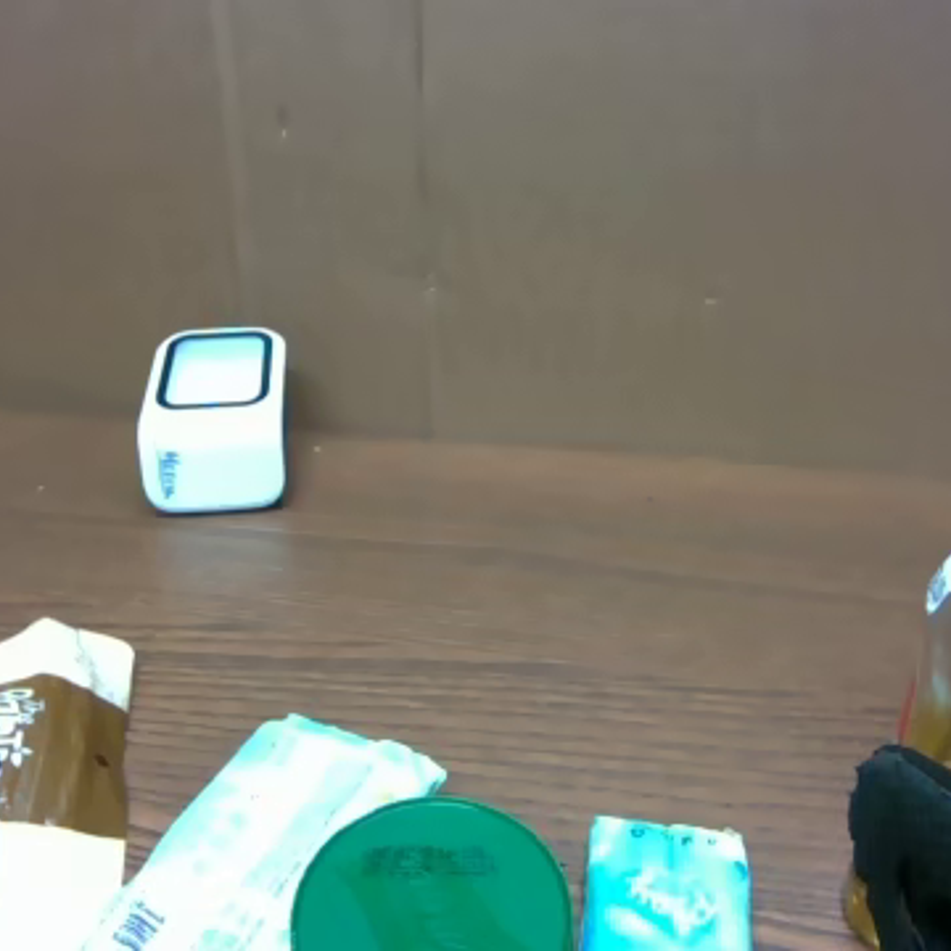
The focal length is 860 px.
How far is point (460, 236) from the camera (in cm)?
58.4
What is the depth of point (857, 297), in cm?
53.8
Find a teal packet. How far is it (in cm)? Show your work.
Location: (667, 870)
Edge pixels: (587, 883), (748, 883)
Apparent size = 748 - 587 = 161 px
Real size: about 5.0 cm
Distance from the camera = focal length * real size / apparent size = 860 * 5.0 / 161 = 26.7 cm
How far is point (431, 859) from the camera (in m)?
0.206
